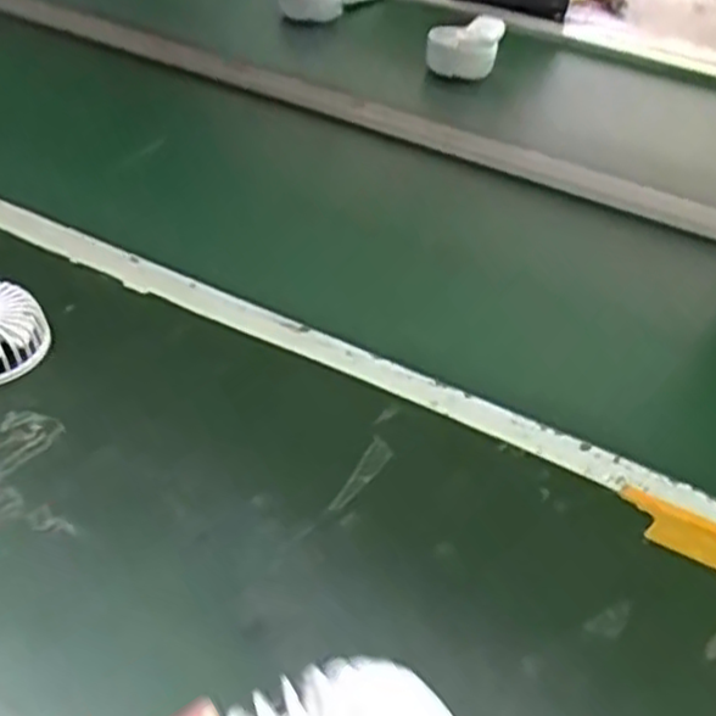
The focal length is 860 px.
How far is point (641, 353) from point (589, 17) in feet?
1.652

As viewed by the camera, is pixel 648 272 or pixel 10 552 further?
pixel 648 272

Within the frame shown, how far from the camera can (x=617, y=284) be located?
49.99 inches

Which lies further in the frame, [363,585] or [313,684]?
[363,585]

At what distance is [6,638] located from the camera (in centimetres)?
49.6

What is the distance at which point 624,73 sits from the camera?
3.844 ft

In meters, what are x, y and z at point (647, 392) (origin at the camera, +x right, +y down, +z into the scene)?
(0.445, 0.053, 1.303)

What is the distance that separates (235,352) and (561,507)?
10.90 inches

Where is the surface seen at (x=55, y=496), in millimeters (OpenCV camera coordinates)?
(-193, 88, 553)

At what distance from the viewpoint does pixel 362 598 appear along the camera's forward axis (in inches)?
20.57

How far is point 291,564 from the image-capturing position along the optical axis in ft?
1.756

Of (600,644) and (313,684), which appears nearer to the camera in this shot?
(313,684)

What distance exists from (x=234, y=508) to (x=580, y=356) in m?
0.879

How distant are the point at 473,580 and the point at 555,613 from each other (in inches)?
2.11

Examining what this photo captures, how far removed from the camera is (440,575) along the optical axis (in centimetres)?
53.2

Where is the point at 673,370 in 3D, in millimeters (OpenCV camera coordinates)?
(478, 19, 1281)

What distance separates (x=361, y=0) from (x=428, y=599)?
0.969m

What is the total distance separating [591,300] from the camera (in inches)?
50.91

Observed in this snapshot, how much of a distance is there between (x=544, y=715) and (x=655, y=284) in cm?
90.7

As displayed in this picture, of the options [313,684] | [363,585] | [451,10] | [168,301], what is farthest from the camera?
[451,10]

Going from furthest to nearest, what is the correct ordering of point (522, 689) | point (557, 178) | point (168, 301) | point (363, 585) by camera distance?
point (557, 178)
point (168, 301)
point (363, 585)
point (522, 689)

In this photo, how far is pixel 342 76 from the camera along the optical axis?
1.237m

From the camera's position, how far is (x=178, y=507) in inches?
21.77
